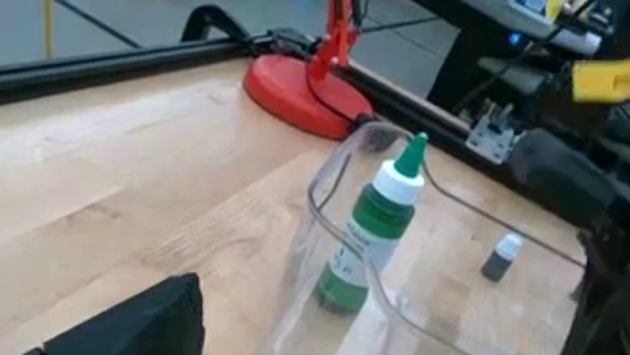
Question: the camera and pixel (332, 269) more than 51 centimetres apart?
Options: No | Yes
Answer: No

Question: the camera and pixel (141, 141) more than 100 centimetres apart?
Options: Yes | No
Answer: No

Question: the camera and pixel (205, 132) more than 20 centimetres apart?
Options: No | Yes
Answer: Yes

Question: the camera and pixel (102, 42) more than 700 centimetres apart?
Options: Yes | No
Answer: No

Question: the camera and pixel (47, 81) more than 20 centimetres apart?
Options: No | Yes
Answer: Yes

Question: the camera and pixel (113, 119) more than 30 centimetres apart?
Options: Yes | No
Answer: Yes

